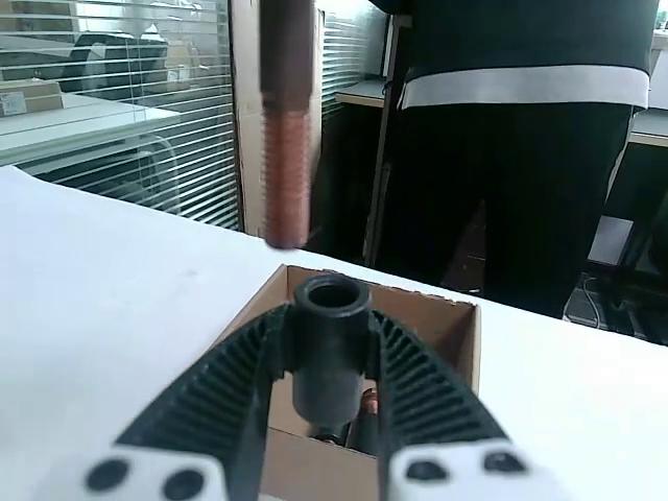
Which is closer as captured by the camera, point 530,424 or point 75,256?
point 530,424

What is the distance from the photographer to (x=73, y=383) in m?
0.314

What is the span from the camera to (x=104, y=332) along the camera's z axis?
364 mm

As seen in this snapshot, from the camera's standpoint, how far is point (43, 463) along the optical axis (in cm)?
25.8

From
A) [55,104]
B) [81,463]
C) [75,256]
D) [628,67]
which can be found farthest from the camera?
[55,104]

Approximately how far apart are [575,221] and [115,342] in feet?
2.487

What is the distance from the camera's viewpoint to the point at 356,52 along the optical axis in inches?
66.79

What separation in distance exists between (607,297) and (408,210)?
3.837 feet

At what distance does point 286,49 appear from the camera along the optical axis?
87 mm

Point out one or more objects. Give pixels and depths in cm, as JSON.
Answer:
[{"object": "bolt", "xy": [284, 125], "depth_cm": 9.4}, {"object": "sleeve", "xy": [331, 365], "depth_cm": 12.4}]

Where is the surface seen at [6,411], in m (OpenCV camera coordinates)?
(-0.207, 0.099, 0.287)

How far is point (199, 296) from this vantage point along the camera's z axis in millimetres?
418

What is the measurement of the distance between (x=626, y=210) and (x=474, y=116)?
1105 mm

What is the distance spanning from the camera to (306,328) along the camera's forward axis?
121 mm

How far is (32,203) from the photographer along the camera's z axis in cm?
56.5

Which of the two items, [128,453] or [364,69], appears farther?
[364,69]

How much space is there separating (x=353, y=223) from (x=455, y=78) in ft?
3.676

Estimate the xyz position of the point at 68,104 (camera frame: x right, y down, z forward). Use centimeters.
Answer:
(-50.1, -26.5, 85.8)
